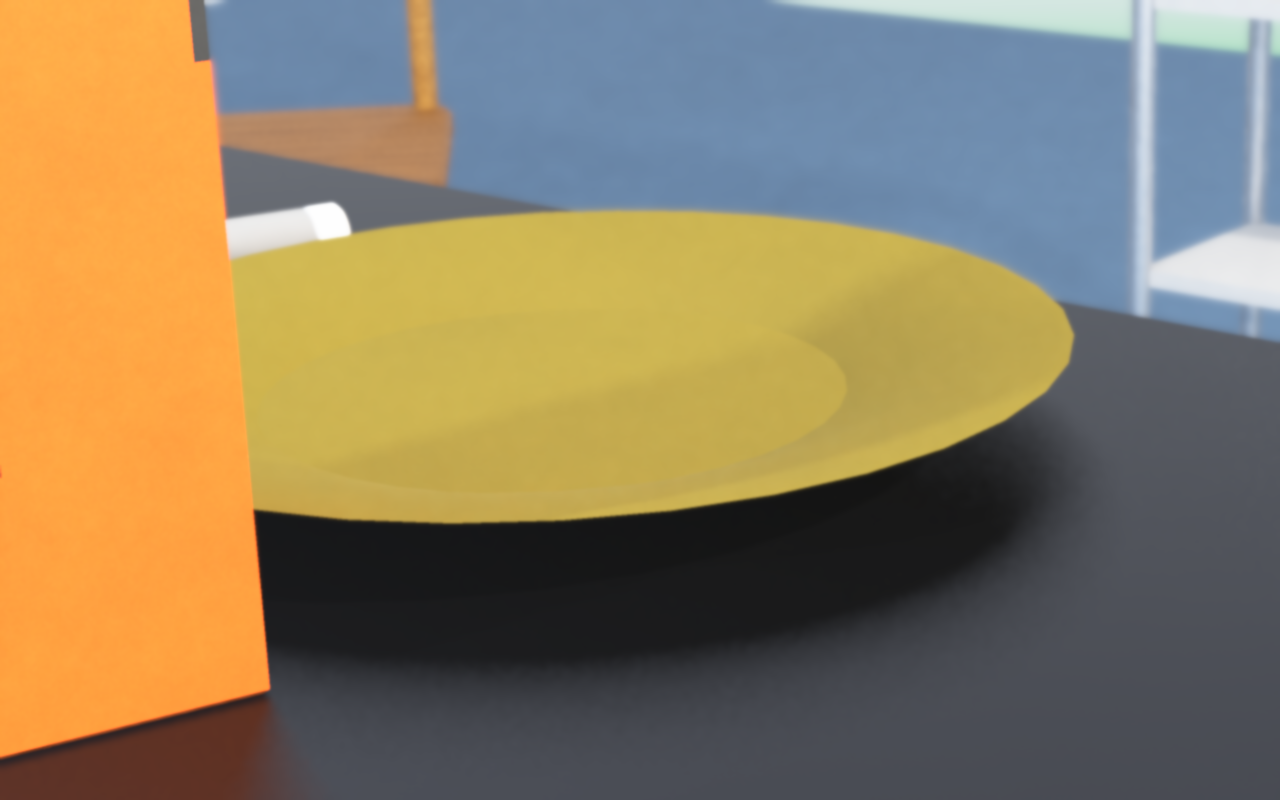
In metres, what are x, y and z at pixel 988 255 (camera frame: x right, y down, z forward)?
(0.530, -0.220, 3.992)

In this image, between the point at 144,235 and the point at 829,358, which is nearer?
the point at 144,235

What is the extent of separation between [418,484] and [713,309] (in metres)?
0.120

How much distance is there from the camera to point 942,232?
4134 millimetres

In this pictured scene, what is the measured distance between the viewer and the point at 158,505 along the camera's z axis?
0.395 metres

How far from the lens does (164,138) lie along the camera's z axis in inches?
15.00

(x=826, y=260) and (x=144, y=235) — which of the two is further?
(x=826, y=260)

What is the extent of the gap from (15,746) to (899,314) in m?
0.234

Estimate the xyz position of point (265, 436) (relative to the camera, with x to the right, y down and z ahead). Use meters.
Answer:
(-0.074, 0.007, 0.521)

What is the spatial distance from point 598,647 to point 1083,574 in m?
0.085

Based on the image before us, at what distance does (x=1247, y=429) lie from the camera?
512mm

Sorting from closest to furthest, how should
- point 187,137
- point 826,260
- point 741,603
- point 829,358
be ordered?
1. point 187,137
2. point 741,603
3. point 829,358
4. point 826,260

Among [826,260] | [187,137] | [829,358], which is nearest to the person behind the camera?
[187,137]

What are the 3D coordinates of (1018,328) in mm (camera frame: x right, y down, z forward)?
(77, -15, 534)

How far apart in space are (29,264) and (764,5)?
5.897 meters

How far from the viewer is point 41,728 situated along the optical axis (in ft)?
1.297

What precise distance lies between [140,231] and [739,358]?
0.650 ft

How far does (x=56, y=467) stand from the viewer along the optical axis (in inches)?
15.19

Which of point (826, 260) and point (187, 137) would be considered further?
point (826, 260)

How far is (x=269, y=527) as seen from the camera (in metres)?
0.483

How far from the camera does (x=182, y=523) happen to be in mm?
398

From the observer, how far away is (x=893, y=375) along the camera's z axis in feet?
1.736

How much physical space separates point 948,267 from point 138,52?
247 millimetres
